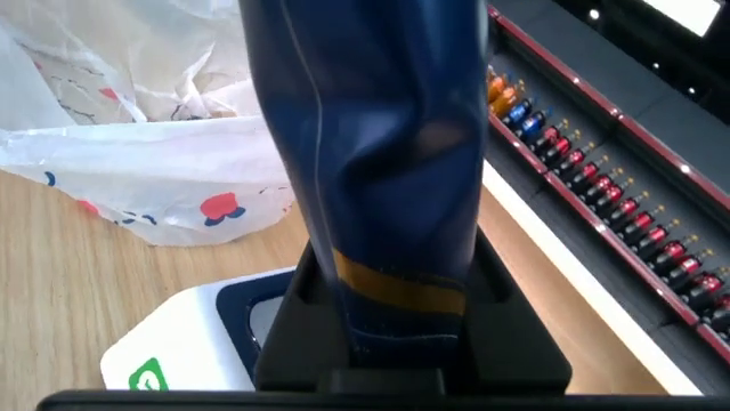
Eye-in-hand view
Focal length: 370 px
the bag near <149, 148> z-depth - 17 centimeters.
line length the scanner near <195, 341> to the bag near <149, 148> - 10 centimeters.
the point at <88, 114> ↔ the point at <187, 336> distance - 22 centimeters.
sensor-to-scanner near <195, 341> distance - 13 centimeters.
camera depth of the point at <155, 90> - 34 centimeters.
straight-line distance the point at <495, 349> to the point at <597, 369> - 43 centimeters.
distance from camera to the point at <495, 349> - 7 centimeters.
